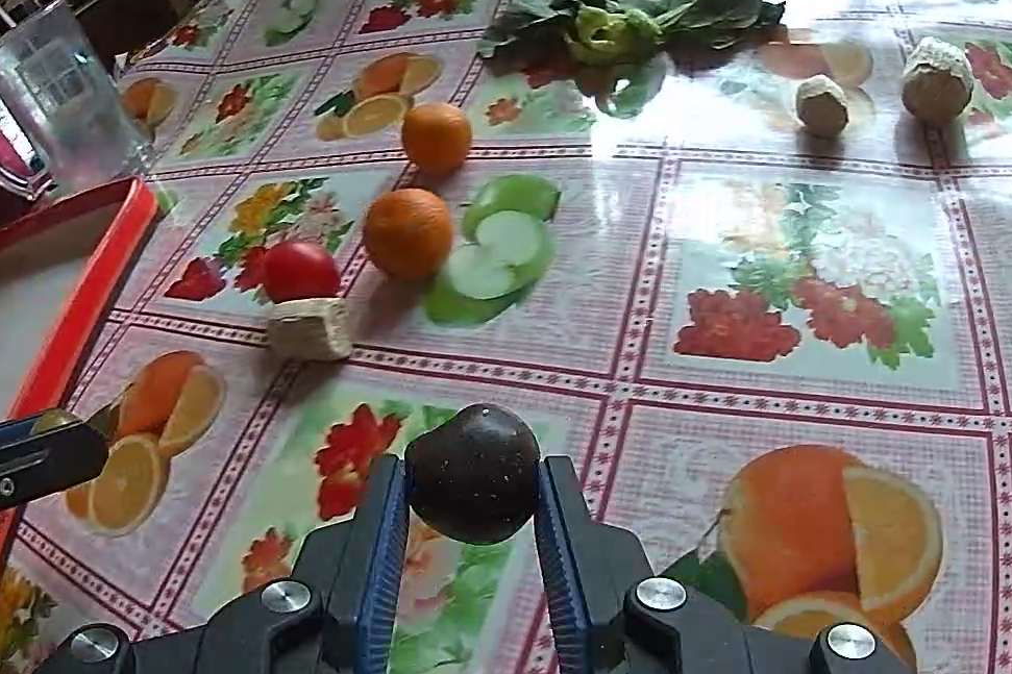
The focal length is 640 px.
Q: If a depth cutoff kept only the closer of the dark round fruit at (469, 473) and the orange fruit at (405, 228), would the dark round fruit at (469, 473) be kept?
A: yes
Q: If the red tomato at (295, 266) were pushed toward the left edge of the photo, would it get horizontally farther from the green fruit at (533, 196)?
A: yes
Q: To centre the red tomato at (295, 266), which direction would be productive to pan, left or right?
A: left
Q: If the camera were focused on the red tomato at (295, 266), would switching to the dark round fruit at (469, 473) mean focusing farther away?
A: no
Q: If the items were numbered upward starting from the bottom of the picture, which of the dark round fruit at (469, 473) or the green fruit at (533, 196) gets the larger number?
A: the green fruit
